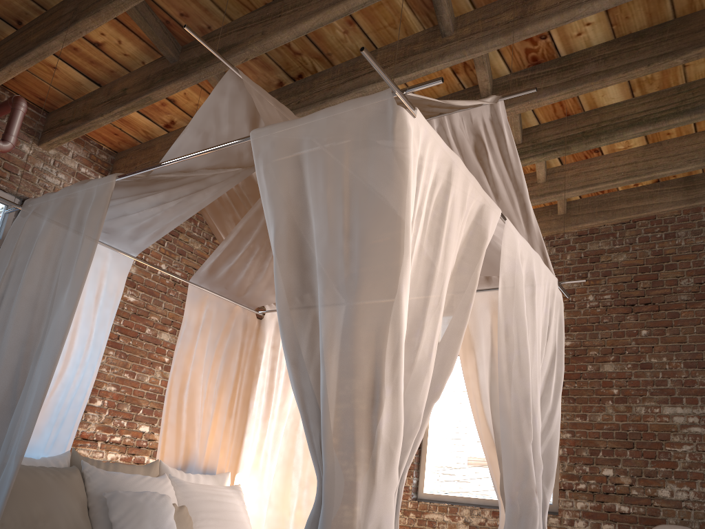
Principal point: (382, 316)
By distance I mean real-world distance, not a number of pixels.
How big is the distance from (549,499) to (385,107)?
1.96 meters

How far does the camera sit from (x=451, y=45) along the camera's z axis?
3.42 metres

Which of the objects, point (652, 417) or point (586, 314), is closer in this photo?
point (652, 417)

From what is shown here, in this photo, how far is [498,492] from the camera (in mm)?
3053

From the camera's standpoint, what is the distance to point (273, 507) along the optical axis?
3.89m

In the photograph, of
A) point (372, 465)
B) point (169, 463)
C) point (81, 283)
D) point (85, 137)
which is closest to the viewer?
point (372, 465)

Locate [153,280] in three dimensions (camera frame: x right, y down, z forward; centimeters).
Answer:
(-199, -32, 528)

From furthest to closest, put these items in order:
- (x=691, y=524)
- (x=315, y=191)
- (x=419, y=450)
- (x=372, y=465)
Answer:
(x=419, y=450) → (x=691, y=524) → (x=315, y=191) → (x=372, y=465)

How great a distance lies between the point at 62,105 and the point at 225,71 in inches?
54.7

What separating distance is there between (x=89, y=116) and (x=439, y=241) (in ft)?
10.7

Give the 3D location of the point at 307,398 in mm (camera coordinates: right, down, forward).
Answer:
(-228, 247, 1847)

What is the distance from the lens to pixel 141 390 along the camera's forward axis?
511cm

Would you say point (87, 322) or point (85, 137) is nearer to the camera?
point (87, 322)

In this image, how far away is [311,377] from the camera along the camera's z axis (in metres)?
1.91

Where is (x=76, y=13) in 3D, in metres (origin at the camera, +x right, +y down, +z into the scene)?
(-1.70, -1.68, 3.36)

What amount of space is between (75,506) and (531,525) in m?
2.16

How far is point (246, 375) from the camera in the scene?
14.4 ft

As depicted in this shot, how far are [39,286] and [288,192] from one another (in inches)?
54.5

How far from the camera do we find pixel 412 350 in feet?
6.38

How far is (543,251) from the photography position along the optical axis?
325 cm

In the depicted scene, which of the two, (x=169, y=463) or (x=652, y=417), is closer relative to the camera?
(x=169, y=463)

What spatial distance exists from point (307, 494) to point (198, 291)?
151cm

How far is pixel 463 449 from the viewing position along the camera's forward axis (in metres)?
5.33
